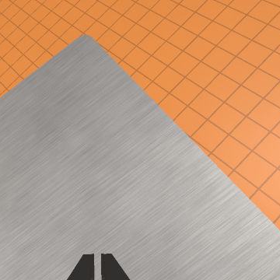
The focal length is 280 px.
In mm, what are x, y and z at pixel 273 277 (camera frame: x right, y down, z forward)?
(68, 71, 154)

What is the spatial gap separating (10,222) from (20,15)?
0.20 meters

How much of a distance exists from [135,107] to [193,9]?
9.4 centimetres

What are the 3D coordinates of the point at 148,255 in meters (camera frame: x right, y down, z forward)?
(0.005, 0.068, 0.166)

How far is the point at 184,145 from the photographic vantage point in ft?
0.61

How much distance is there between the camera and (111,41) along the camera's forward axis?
0.23 m

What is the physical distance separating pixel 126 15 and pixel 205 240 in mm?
186

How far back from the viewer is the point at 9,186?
0.641 feet

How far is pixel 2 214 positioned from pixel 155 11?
0.20 m

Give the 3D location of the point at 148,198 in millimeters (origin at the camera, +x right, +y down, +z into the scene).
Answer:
(5, 37, 178)

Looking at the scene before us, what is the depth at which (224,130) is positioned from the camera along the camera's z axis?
0.19 metres

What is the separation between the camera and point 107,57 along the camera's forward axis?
22.3cm

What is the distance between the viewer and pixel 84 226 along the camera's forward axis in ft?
0.58

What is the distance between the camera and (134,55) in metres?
0.22

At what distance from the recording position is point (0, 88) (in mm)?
232

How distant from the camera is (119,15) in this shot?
0.24m
